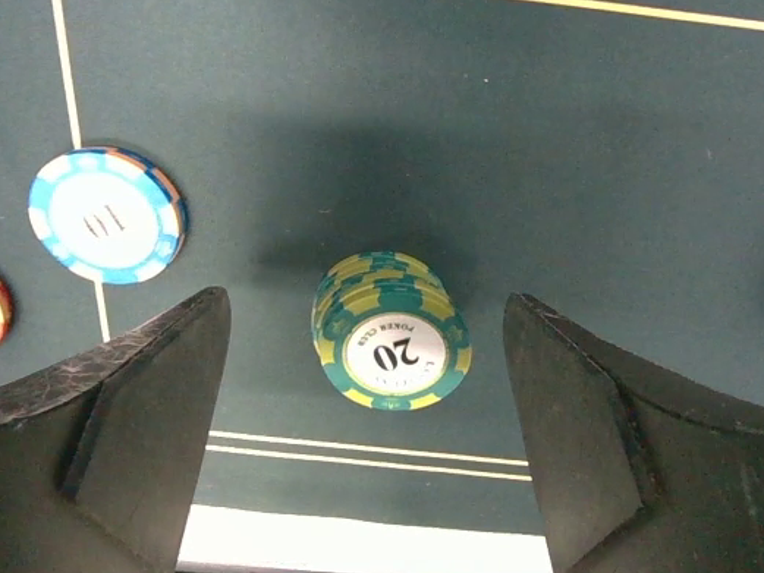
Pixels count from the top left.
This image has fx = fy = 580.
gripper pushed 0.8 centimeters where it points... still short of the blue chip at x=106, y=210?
yes
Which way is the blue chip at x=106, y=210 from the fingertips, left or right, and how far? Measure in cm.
left: 6.9
